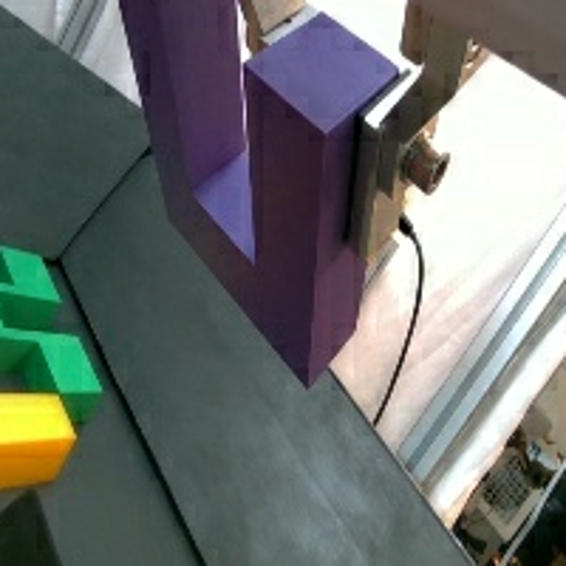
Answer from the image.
Seen from the camera, of the spot at (176, 247) and the spot at (233, 451) the further one is the spot at (176, 247).
The distance from the camera to the spot at (346, 72) is 14 cm.
The range from the camera to the spot at (1, 329) is 39 cm.
Going straight from the spot at (1, 329) to the spot at (176, 247) covers 23 cm.
The front-to-back separation from the spot at (321, 117) back to the spot at (106, 448) is 30 cm.
The vector from the spot at (162, 250) to the spot at (346, 72) has a length of 48 cm.
The estimated depth of the spot at (162, 250) from the camera is 58 cm.
